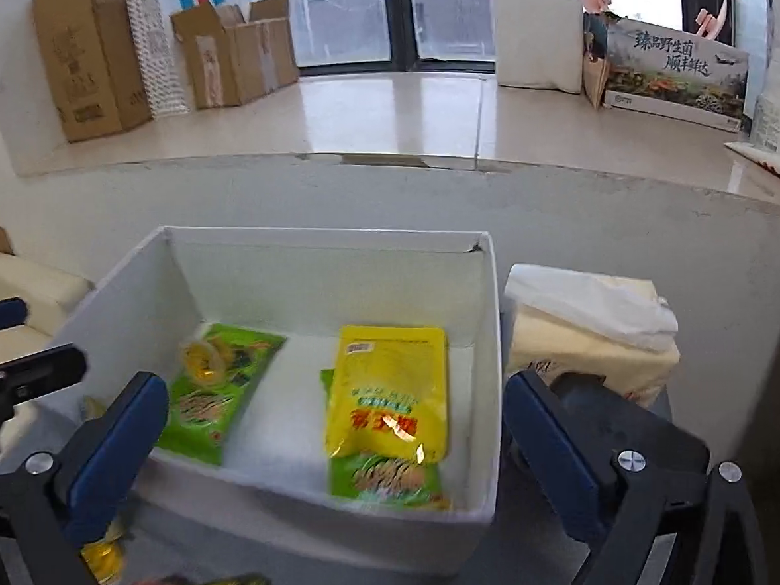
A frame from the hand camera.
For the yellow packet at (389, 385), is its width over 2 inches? Yes
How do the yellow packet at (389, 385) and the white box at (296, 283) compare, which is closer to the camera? The yellow packet
